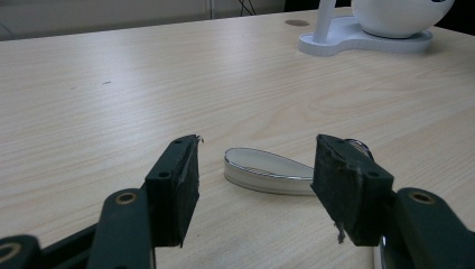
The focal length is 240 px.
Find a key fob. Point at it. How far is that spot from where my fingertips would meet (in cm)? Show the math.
Where the fingertips would meet: at (259, 148), depth ~ 11.2 cm
Key fob: at (268, 170), depth ~ 14.8 cm
Ahead = object depth - fingertip depth = 14.8 - 11.2 = 3.6 cm
Right of the fingertips ~ 0.9 cm
Down from the fingertips ~ 1.6 cm
Total distance = sqrt(ahead**2 + right**2 + down**2) = sqrt(3.6**2 + 0.9**2 + 1.6**2) = 4.0 cm
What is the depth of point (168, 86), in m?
0.26
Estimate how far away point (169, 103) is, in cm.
23.2
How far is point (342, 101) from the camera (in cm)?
24.6
